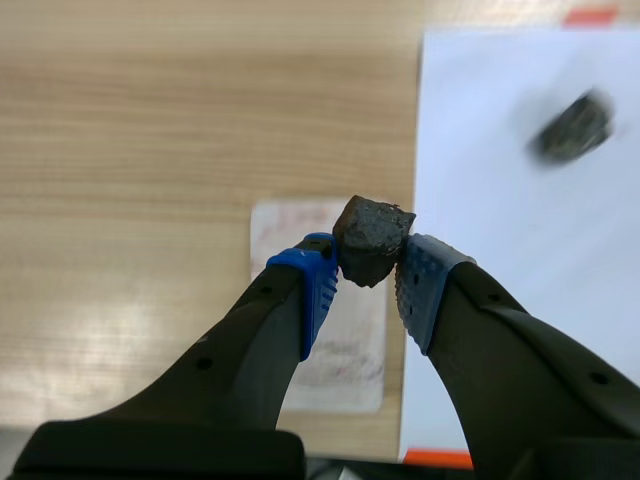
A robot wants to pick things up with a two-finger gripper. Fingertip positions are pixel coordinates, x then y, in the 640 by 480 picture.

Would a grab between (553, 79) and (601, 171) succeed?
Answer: Yes

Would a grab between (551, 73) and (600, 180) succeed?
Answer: Yes

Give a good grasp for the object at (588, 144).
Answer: [[553, 79], [576, 184]]

